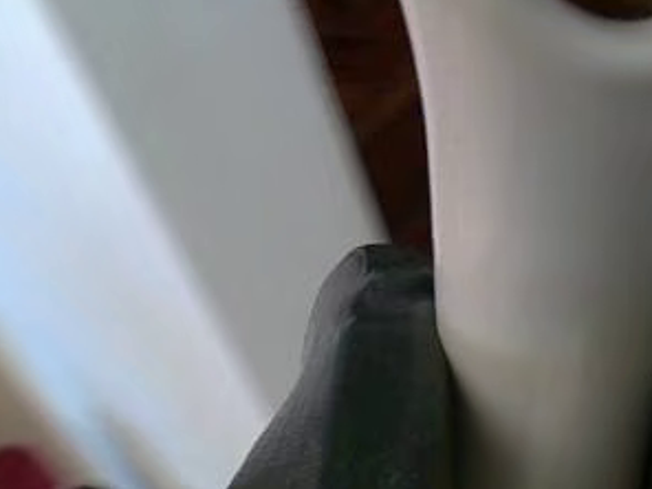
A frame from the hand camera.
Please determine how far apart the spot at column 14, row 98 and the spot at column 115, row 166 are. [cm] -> 6.8
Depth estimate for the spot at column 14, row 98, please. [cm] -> 50.8
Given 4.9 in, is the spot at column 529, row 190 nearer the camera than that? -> Yes.
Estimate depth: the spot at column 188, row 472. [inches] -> 32.3
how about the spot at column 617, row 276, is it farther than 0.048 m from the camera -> Yes.
